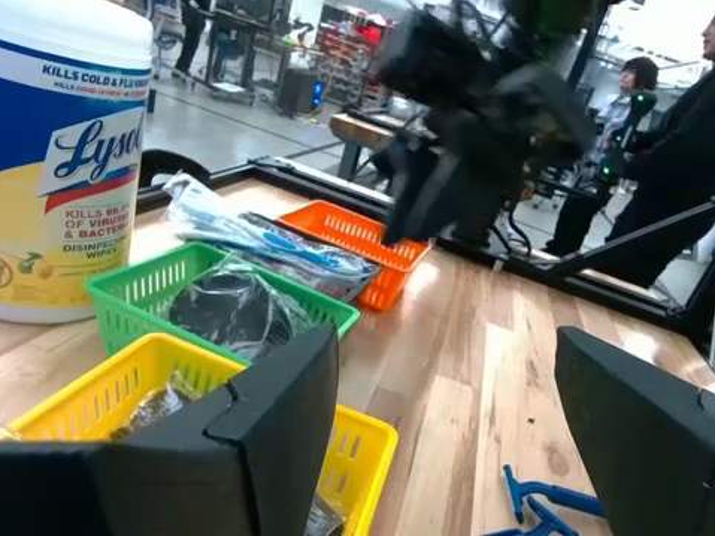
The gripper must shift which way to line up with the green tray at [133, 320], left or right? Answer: left
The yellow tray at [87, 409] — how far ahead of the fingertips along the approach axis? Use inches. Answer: 4.0
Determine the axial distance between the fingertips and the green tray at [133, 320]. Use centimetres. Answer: 16.8
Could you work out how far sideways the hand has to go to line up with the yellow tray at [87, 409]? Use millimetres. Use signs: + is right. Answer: -169
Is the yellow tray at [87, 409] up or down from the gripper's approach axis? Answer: down
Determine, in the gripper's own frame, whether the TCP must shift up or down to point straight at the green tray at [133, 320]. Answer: down
